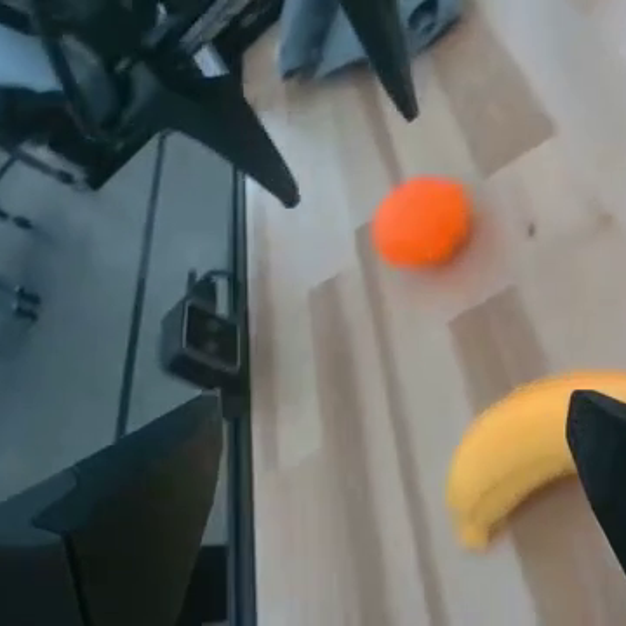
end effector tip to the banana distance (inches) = 5
